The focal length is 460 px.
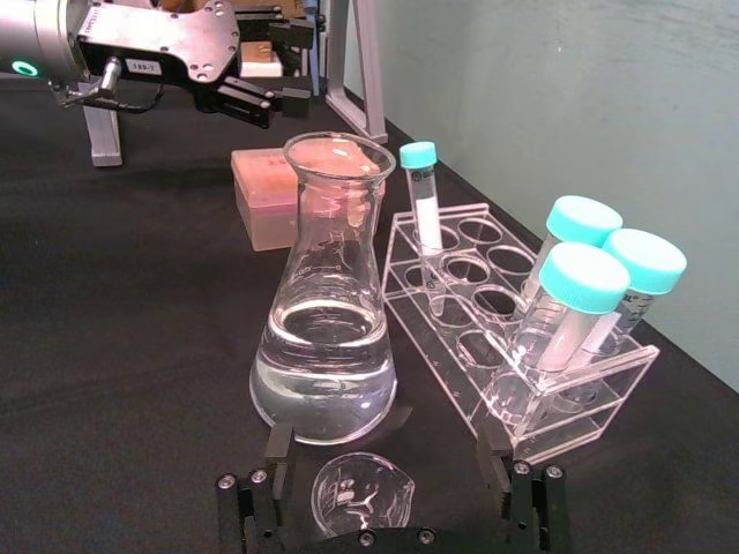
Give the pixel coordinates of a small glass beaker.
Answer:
[359, 496]

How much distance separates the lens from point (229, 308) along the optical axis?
12.61 inches

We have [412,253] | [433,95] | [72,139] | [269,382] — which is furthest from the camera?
[433,95]

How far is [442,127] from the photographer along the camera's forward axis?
3.751 feet

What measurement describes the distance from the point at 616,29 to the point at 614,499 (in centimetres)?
72.7

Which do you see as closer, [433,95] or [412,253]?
[412,253]

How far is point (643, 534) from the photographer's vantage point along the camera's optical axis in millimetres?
226

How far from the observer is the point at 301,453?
24.0 cm

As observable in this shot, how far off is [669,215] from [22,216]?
2.662ft

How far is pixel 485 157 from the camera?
102.7cm

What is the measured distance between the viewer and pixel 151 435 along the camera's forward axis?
0.239 meters

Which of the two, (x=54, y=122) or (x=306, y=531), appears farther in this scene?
(x=54, y=122)

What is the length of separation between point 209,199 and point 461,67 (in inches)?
31.90

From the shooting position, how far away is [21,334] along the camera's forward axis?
0.283m

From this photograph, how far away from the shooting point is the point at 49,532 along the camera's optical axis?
199 millimetres

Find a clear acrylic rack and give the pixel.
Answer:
(543, 403)

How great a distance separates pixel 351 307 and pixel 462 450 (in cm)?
10.8

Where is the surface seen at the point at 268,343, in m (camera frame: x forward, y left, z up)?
(0.228, 0.050, -0.032)

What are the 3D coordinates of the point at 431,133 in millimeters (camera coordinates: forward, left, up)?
(1196, -167, 384)
